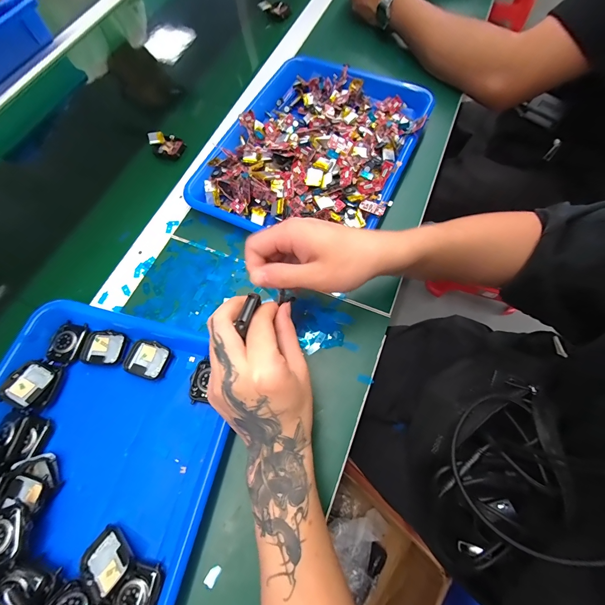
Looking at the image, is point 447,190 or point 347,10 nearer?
point 347,10

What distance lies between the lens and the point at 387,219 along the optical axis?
736mm

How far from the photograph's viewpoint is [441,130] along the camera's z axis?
52.1 centimetres

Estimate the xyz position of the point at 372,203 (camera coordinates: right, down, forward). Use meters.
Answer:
(0.084, -0.119, 0.351)

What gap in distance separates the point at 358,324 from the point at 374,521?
2.556 ft

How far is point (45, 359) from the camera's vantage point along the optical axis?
316 millimetres

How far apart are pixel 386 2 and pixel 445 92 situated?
17.7 cm

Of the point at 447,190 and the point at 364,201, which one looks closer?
the point at 364,201

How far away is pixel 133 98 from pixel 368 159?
1121 mm

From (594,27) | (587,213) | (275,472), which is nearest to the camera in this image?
(275,472)

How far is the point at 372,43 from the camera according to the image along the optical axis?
0.525 meters

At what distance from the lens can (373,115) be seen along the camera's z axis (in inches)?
16.63

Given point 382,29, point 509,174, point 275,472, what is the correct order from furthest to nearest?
1. point 509,174
2. point 382,29
3. point 275,472

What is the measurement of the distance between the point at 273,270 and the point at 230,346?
2.93 inches

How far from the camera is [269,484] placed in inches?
8.71

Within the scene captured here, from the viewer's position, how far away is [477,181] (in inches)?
26.14

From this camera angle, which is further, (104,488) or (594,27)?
(594,27)

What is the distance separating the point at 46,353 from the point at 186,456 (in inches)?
7.58

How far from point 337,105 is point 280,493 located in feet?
1.632

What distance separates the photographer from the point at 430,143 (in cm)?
55.2

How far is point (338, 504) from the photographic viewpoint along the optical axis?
0.834 meters

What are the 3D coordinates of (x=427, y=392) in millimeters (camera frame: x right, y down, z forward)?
(176, 126, 409)

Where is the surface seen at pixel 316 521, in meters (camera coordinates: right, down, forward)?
(0.010, 0.165, 0.220)
